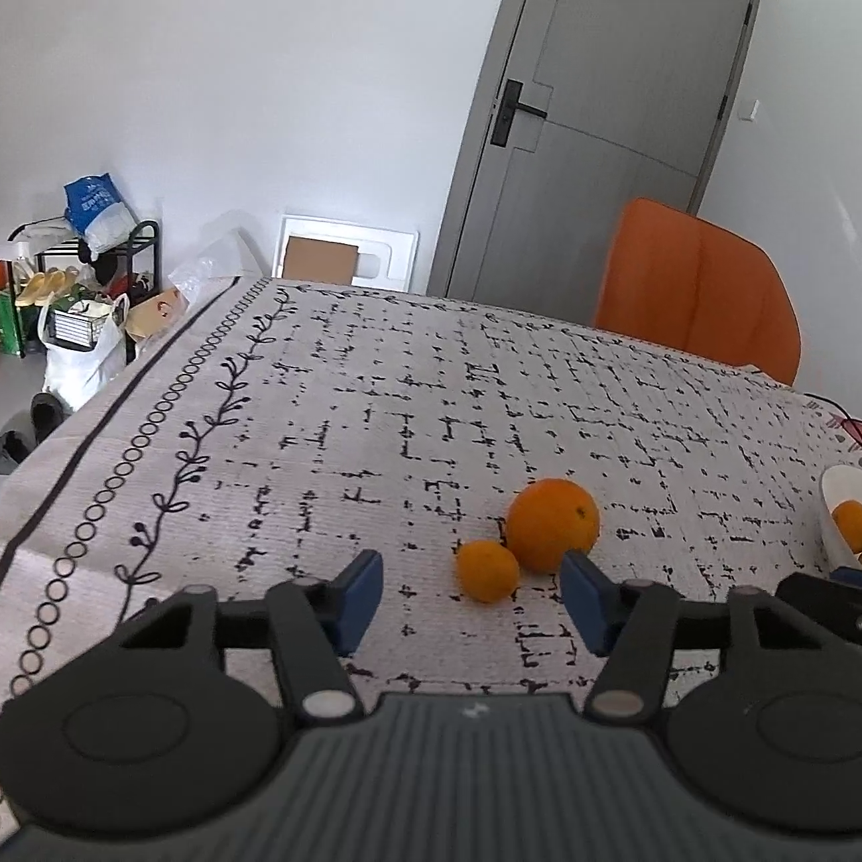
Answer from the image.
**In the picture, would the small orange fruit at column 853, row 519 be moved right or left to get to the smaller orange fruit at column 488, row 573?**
Left.

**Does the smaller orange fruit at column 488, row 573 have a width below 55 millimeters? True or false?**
True.

